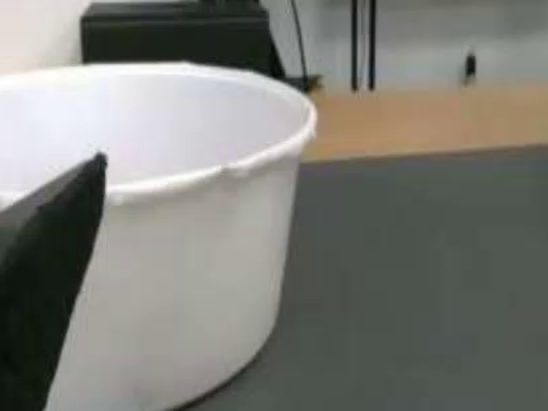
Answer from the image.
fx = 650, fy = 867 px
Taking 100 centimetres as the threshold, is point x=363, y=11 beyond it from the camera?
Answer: yep
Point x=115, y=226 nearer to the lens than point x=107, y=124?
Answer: yep
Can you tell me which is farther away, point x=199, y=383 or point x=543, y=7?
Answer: point x=543, y=7
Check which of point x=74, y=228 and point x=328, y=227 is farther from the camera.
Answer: point x=328, y=227
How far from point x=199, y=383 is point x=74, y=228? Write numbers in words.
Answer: twenty centimetres
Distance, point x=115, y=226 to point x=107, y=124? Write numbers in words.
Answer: twenty-one centimetres
